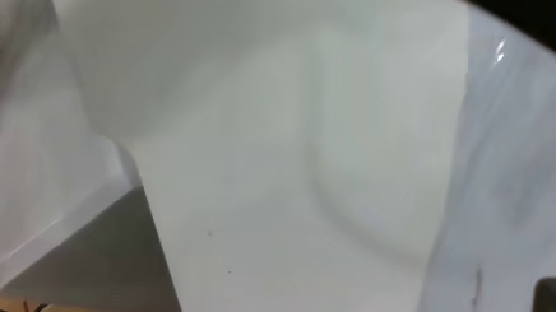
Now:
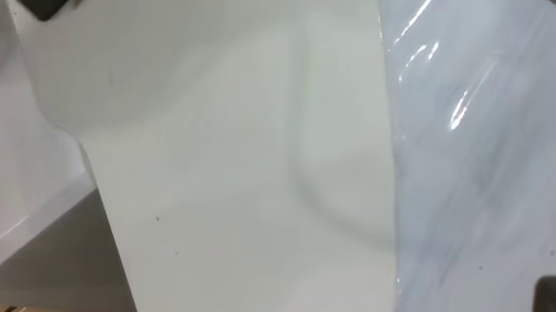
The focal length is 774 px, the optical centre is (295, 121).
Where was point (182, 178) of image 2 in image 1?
[236, 191]
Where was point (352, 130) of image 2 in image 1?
[418, 147]
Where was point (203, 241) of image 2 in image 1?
[257, 257]
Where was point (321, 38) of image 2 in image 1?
[384, 50]
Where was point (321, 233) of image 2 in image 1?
[385, 255]
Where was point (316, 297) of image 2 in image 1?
out of view
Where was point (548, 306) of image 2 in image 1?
on the gripper
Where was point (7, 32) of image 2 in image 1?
[44, 29]
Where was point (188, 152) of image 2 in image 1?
[241, 163]
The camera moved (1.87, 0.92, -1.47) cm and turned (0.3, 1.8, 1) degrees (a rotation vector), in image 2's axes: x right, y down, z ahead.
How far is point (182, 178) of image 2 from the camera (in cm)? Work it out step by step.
Same point in image 1: (236, 191)
Lens distortion: small
Corrected for the turn = (236, 191) rotated by (-0.3, -1.8, -1) degrees = (213, 197)
Disparity in x = 213 - 182 = 31 px
Pixels from centre = 213 - 295 = -82 px
Depth = (focal length * move right - pixels from centre * move ahead) / disparity = (774 * 1.87 - (-82) * (-1.47)) / 31 = (1447.38 - 120.54) / 31 = 1326.84 / 31 = 42.8 cm
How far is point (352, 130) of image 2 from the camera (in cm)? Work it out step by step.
Same point in image 1: (418, 147)
Lens distortion: small
Corrected for the turn = (418, 147) rotated by (-0.3, -1.8, -1) degrees = (394, 149)
Disparity in x = 394 - 352 = 42 px
Pixels from centre = 394 - 295 = 99 px
Depth = (focal length * move right - pixels from centre * move ahead) / disparity = (774 * 1.87 - 99 * (-1.47)) / 42 = (1447.38 - (-145.53)) / 42 = 1592.91 / 42 = 37.9 cm
